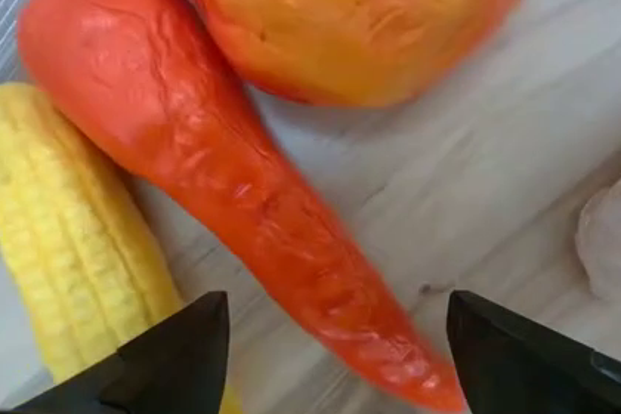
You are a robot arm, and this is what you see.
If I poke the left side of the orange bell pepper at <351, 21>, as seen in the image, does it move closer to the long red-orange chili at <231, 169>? no
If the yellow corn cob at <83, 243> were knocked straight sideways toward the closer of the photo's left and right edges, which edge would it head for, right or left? left
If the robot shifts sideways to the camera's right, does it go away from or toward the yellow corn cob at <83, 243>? away from
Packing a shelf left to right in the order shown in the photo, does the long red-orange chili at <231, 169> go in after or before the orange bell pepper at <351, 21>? before
